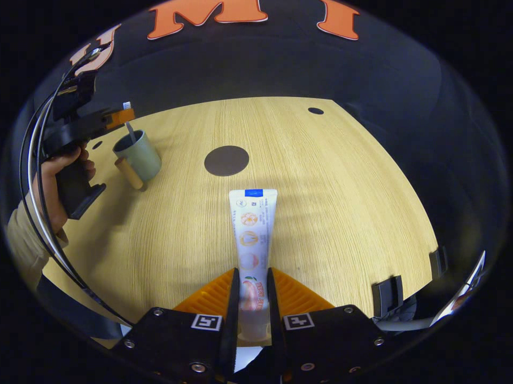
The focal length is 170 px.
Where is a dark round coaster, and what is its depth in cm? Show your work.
Pixel: (226, 160)
Edges: (204, 160), (248, 160)
Size in the image = 248 - 204 = 44 px
Physical size: about 9.2 cm
Depth = focal length * physical size / size in the image = 170 * 9.2 / 44 = 35.5 cm
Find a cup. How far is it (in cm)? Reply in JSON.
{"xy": [138, 152], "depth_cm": 26.9}
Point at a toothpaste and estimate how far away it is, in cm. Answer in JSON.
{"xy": [252, 235], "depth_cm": 12.2}
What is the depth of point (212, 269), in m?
0.22
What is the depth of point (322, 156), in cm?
34.2
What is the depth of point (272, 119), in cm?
44.2
